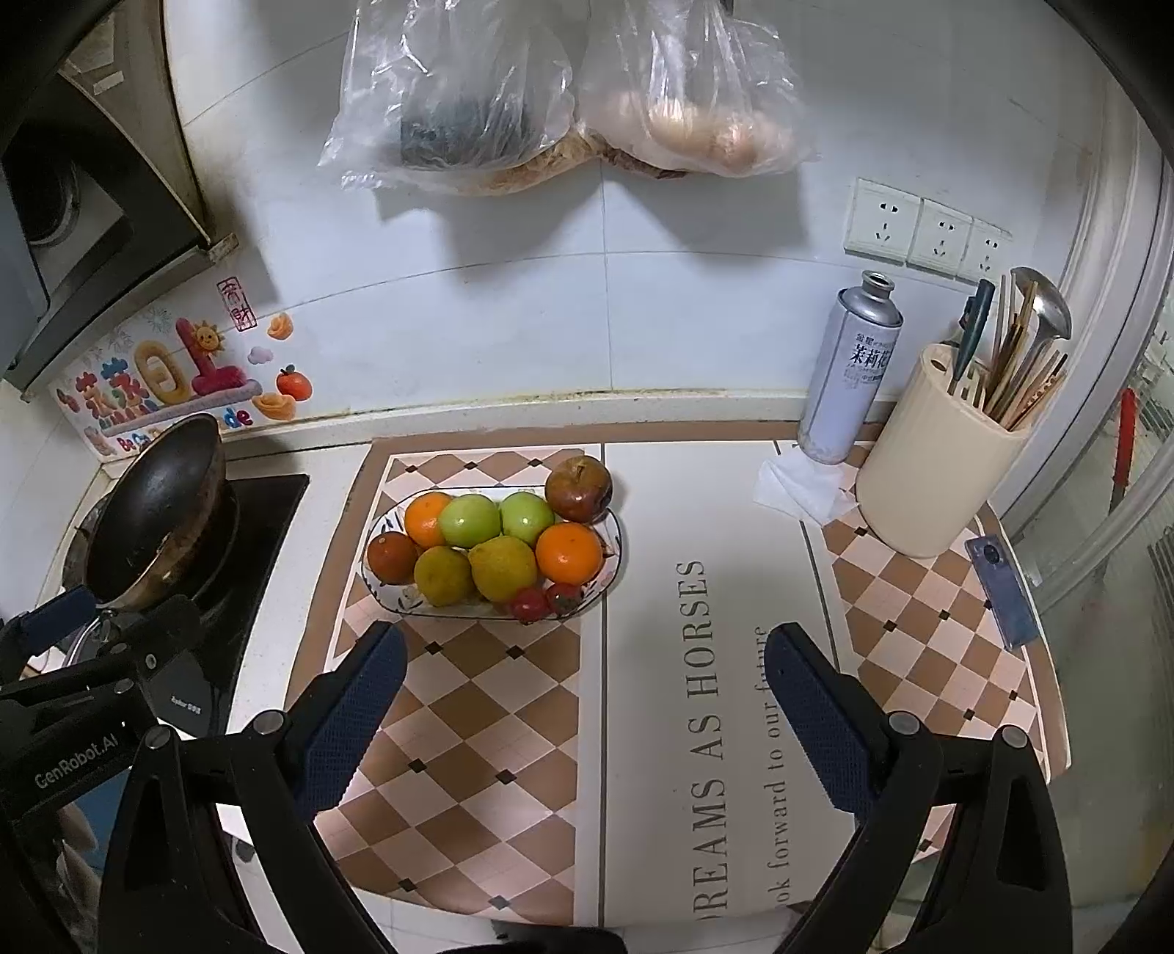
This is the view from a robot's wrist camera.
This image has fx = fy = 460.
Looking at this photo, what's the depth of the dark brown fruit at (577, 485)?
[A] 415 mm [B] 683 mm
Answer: A
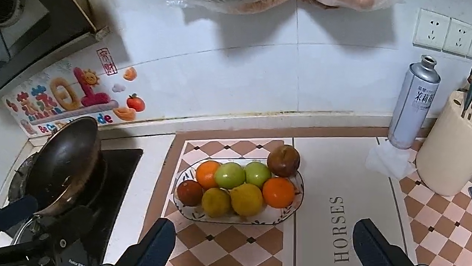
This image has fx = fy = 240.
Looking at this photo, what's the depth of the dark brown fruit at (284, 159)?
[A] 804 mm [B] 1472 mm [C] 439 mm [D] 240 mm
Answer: C
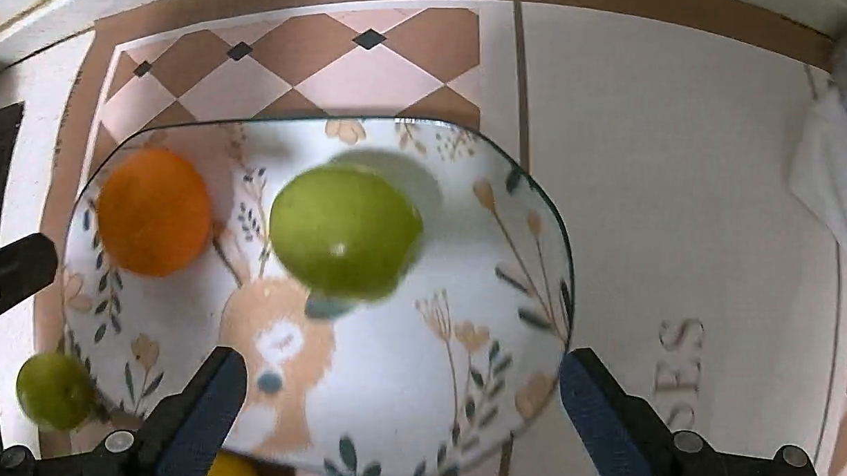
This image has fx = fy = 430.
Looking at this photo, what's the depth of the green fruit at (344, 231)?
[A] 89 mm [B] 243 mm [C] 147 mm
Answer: C
